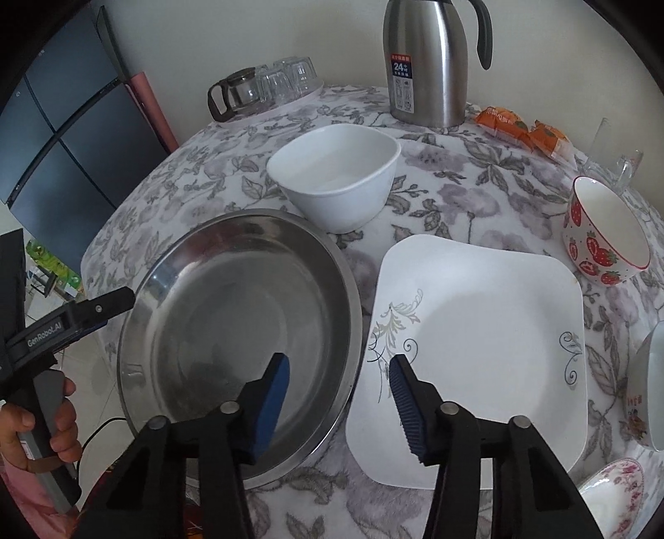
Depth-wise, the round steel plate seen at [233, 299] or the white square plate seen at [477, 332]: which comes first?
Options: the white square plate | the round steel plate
the white square plate

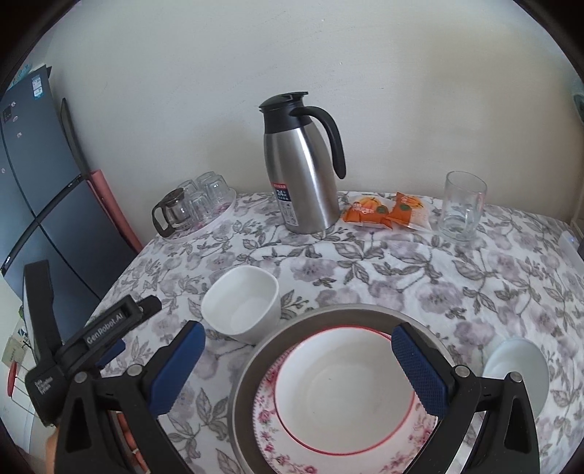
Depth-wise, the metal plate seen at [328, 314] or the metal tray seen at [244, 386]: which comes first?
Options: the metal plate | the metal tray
the metal tray

